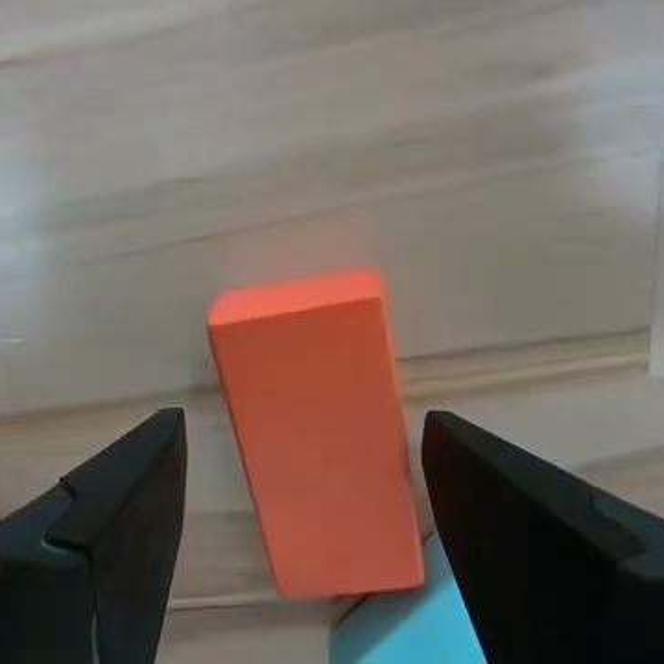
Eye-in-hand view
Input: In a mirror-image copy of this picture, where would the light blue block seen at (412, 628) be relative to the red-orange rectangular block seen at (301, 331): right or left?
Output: Left
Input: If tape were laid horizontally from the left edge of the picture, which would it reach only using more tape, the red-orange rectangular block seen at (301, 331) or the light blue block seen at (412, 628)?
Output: The light blue block
